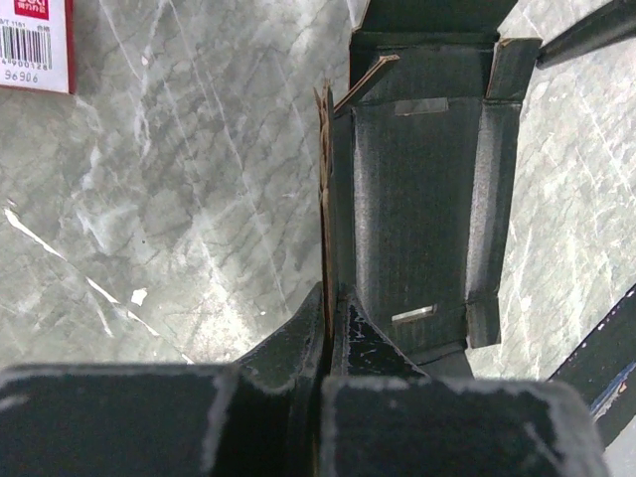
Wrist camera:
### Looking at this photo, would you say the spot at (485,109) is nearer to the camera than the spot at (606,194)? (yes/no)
yes

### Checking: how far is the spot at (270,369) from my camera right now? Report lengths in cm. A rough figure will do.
8 cm

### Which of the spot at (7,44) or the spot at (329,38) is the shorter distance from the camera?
the spot at (7,44)

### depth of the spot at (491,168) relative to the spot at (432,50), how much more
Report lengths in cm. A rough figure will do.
4 cm

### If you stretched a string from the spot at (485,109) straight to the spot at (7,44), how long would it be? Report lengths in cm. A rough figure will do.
21 cm

